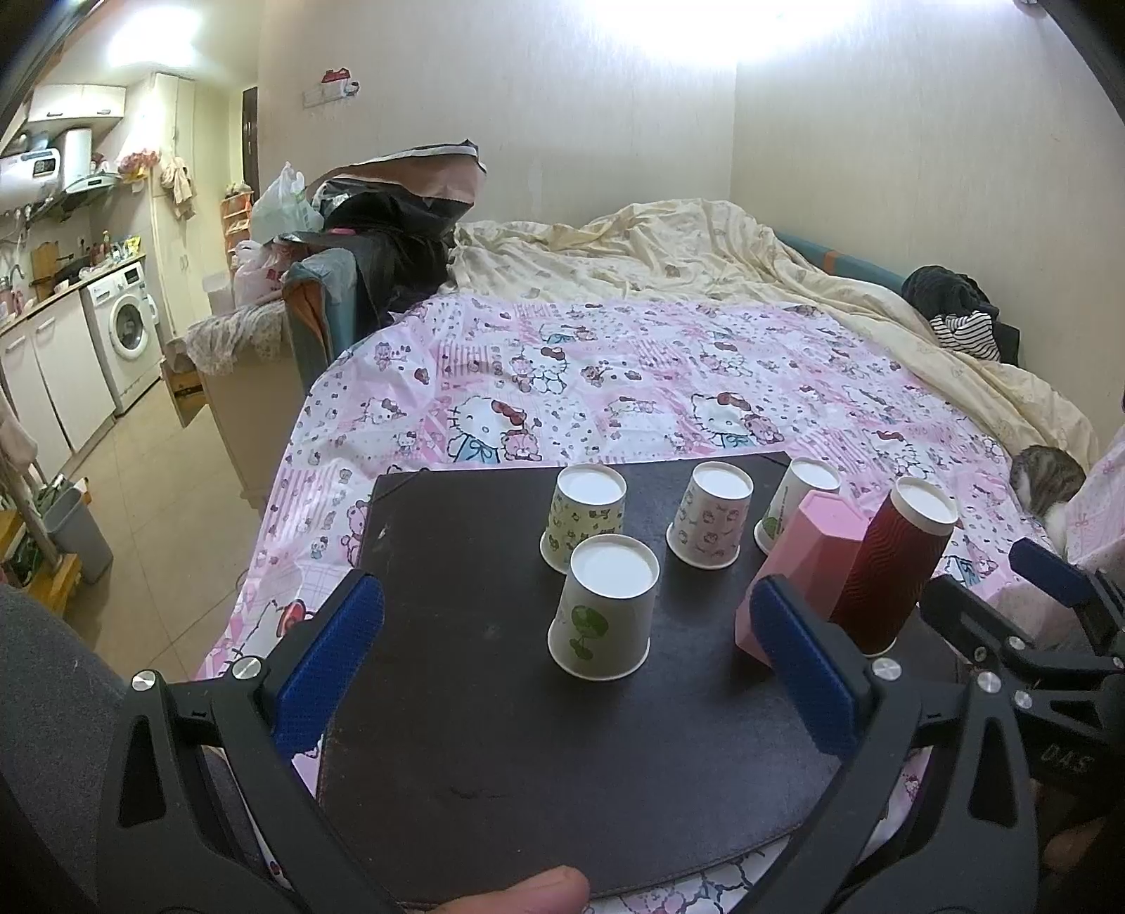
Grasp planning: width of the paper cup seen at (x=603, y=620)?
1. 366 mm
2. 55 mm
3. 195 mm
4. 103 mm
2. 55 mm

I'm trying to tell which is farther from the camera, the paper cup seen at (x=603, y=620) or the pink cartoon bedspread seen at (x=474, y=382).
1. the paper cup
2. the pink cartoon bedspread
2. the pink cartoon bedspread

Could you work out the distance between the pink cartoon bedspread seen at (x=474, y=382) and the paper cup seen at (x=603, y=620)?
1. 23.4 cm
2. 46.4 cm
2. 46.4 cm

